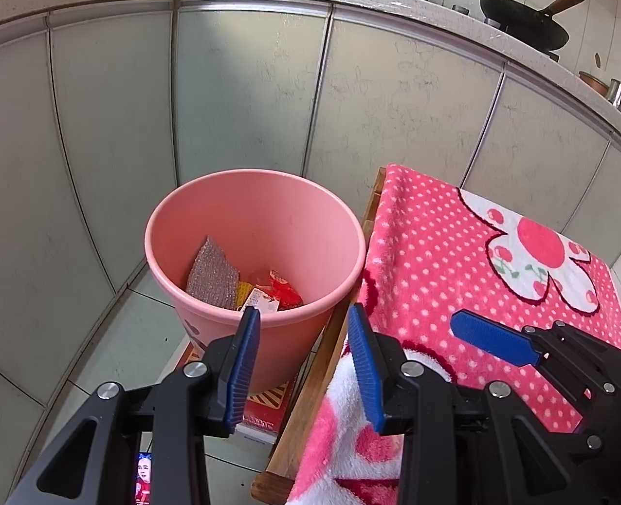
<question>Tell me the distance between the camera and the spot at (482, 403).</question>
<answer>~2.6 inches</answer>
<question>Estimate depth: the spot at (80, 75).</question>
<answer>~13.0 inches</answer>
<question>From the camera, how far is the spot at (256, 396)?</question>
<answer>~15.0 inches</answer>
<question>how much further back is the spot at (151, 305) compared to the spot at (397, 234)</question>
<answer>~15.6 inches</answer>
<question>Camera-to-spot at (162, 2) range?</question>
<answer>~16.7 inches</answer>
